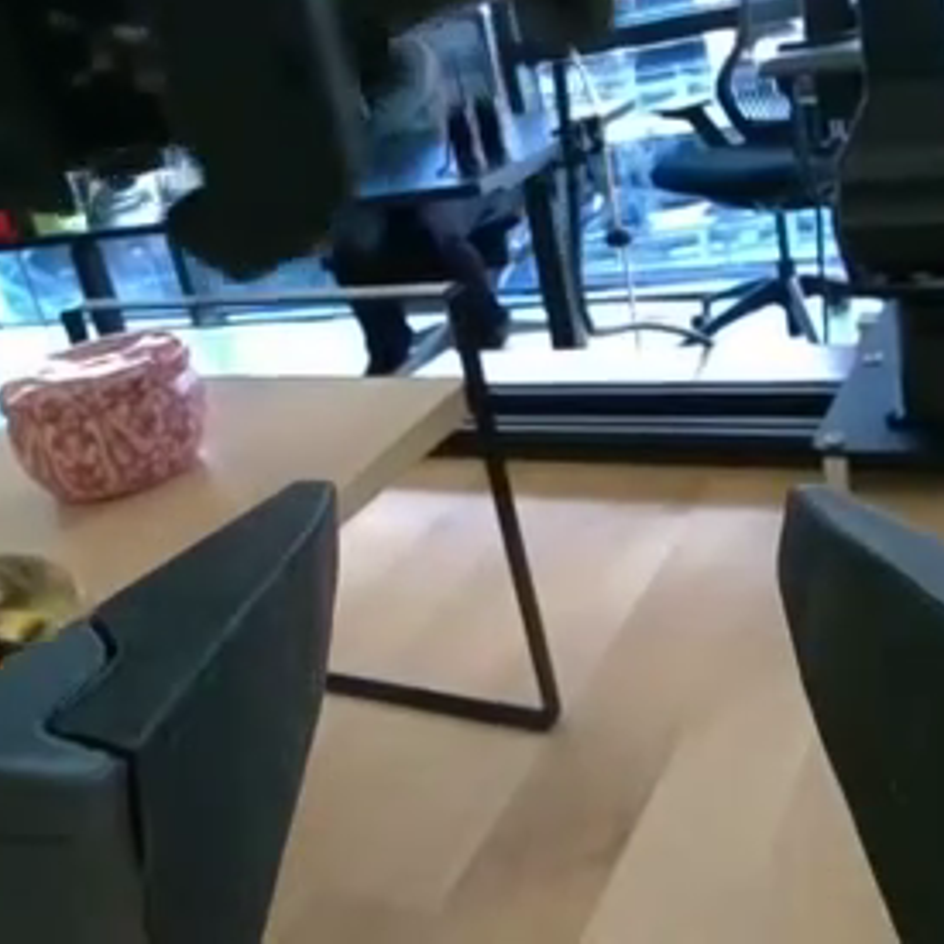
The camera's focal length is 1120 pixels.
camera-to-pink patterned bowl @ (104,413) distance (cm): 34.6
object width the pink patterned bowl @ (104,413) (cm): 6.1
